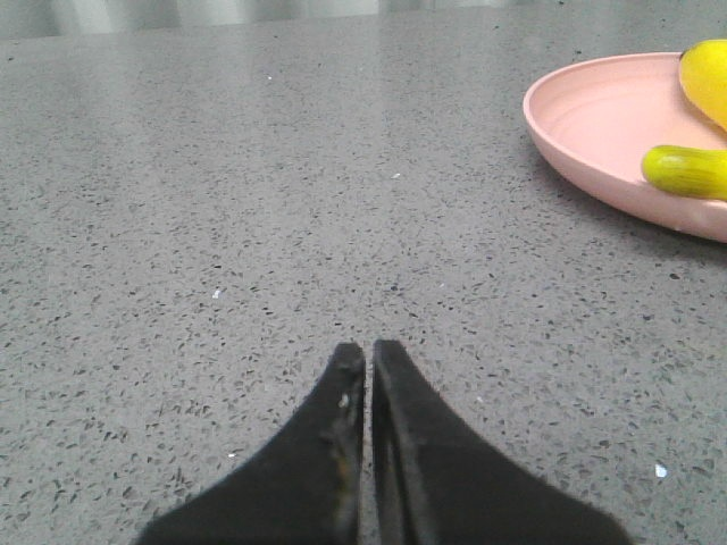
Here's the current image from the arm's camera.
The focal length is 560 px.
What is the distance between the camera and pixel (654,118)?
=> 0.317 m
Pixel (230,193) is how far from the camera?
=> 0.280 m
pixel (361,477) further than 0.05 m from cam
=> Yes
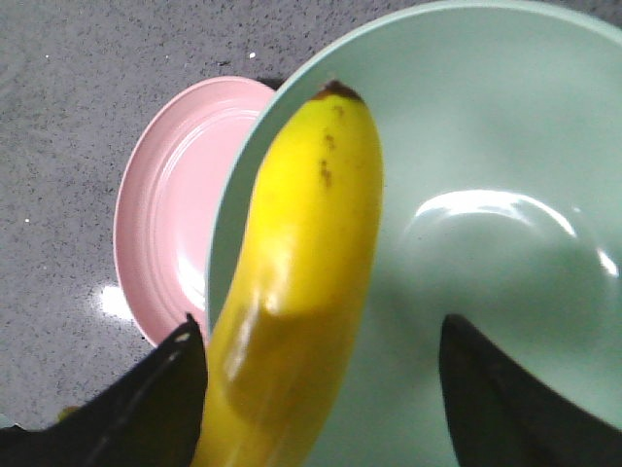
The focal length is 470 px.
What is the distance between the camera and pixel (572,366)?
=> 0.200 m
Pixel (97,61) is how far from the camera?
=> 0.493 m
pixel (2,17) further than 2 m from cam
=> No
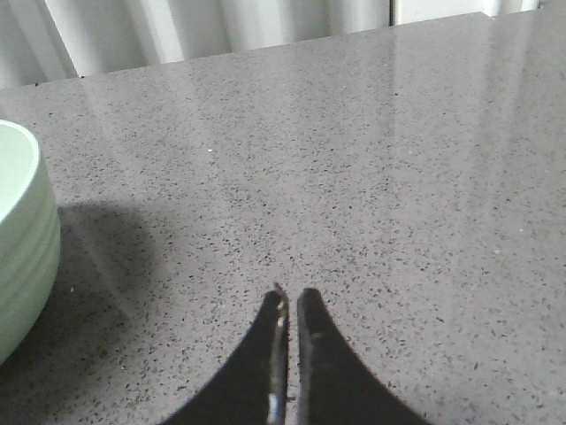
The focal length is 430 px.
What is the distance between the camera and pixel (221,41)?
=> 0.610 m
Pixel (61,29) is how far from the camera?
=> 0.575 m
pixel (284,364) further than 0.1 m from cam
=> No
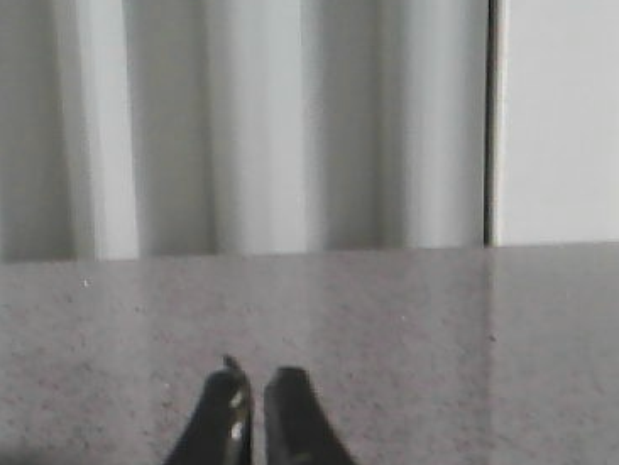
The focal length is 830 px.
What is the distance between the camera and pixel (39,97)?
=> 0.669 m
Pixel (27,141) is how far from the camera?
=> 0.677 m
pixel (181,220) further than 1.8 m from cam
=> No
